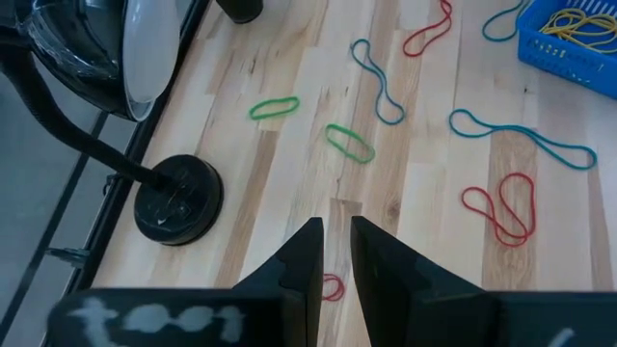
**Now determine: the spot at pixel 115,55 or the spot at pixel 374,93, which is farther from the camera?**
the spot at pixel 374,93

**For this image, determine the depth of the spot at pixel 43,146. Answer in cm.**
188.3 cm

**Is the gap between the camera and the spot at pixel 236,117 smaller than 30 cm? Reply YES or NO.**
NO

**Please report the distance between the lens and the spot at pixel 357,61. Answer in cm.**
44.7 cm

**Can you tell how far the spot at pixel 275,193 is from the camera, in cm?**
40.9 cm

